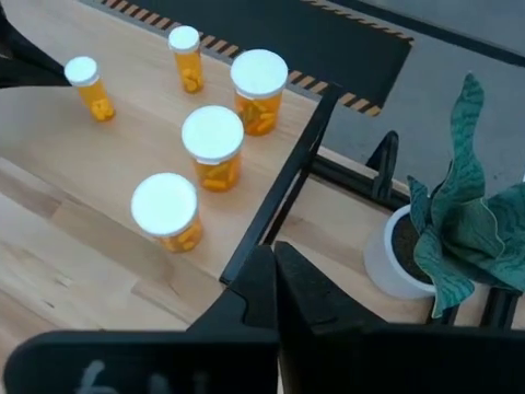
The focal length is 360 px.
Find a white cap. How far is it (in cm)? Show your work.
Location: (259, 67)
Edges: (231, 73), (287, 73)
Apparent span = 287 - 231 = 56 px
Real span ≈ 4.4 cm
Depth = focal length · real span / apparent span = 360 · 4.4 / 56 = 28.3 cm
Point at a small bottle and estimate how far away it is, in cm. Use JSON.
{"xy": [82, 76], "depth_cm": 28.9}
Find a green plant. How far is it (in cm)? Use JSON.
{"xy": [476, 234], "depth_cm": 27.1}
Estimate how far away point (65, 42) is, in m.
0.389
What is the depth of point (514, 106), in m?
1.477
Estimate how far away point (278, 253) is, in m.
0.097
